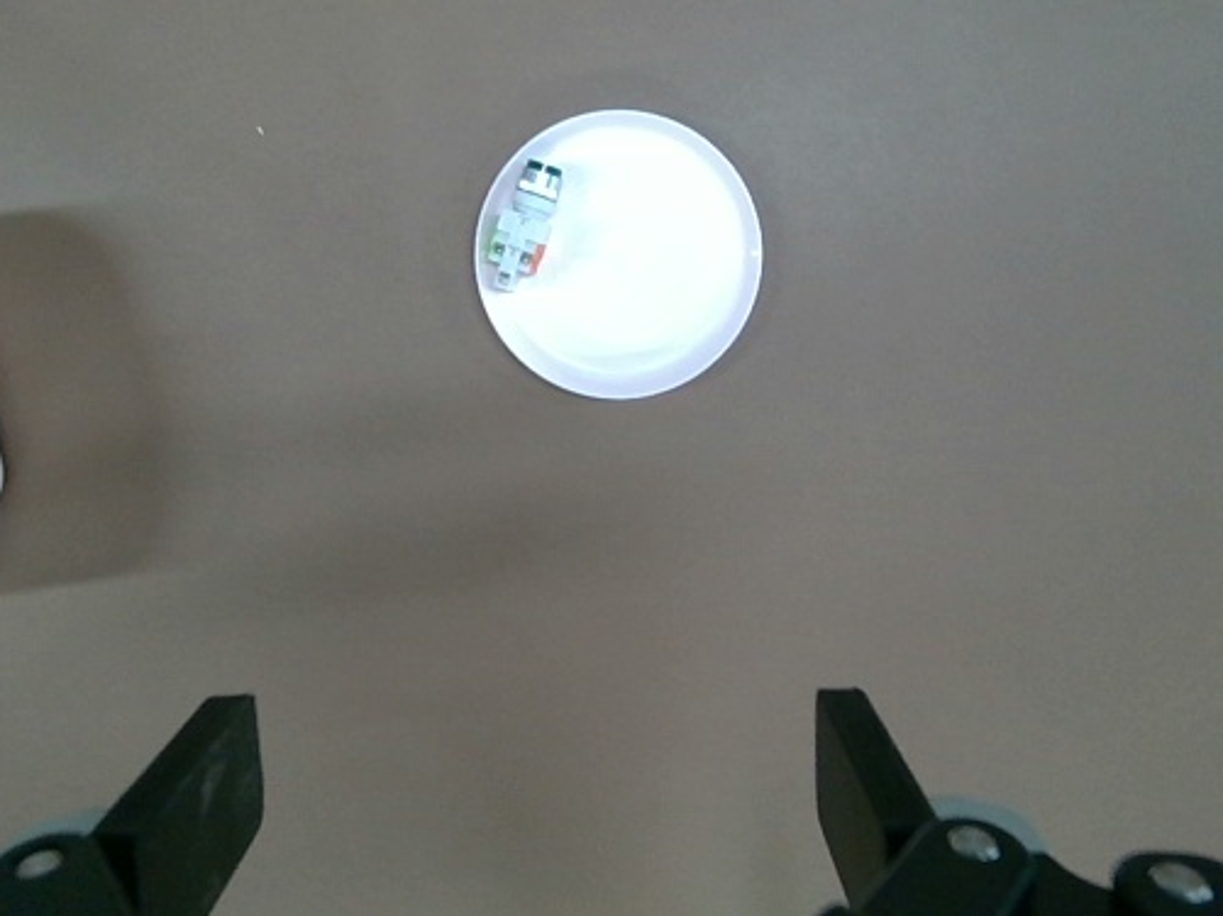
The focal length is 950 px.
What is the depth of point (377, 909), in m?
0.685
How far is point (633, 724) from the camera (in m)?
0.661
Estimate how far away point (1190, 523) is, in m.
0.633
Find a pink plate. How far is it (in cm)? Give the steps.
Pixel: (631, 267)
Opposite edges: (618, 111), (618, 399)
Size in pixels = 399 - 111 = 288 px
Physical size ~ 18.5 cm
Distance = focal length * physical size / size in pixels = 950 * 18.5 / 288 = 61.0 cm
